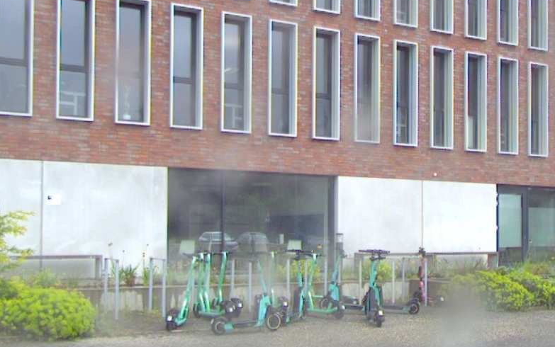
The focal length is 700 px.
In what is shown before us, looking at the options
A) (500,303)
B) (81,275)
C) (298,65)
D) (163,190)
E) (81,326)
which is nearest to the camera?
(81,326)

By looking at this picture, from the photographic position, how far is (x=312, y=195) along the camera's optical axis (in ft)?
66.7

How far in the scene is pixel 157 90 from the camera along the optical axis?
17128 millimetres

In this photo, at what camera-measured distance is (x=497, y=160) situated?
22.2 meters

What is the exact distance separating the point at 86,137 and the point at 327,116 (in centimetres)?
680

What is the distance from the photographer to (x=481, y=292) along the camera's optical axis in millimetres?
14535

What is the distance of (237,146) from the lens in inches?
709

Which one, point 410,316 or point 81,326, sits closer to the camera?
point 81,326

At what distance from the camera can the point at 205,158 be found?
17581 mm

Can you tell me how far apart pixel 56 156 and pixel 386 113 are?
9343mm

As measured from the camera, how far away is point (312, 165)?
19.0m

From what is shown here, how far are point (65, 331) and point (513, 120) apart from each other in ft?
55.9

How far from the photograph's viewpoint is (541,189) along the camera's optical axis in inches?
1049

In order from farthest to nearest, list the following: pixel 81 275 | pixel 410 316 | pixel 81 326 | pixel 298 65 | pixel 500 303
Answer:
pixel 298 65
pixel 81 275
pixel 500 303
pixel 410 316
pixel 81 326

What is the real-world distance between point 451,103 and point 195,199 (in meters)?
8.85

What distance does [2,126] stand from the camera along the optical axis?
1539cm

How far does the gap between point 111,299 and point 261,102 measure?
7877 mm

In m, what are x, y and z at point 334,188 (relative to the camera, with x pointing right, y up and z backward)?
(1.57, -0.42, -19.33)

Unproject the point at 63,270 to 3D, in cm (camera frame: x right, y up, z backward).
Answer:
(-414, -180, -1341)

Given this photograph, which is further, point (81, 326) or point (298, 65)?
point (298, 65)

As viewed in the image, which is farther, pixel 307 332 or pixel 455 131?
pixel 455 131

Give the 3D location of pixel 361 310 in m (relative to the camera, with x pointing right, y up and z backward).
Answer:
(1.47, -2.30, -12.08)

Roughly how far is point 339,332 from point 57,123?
8.89 meters
